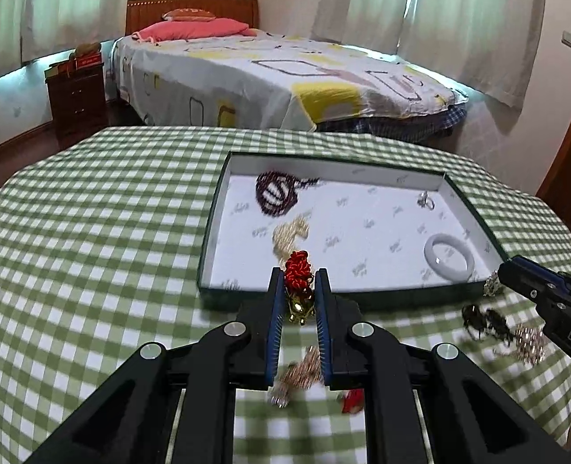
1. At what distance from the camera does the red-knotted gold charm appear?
It's about 4.7 in away.
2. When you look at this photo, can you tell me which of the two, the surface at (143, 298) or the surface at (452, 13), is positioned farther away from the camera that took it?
The surface at (452, 13) is farther.
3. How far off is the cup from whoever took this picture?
I'd need a view that shows the cup, and this one doesn't.
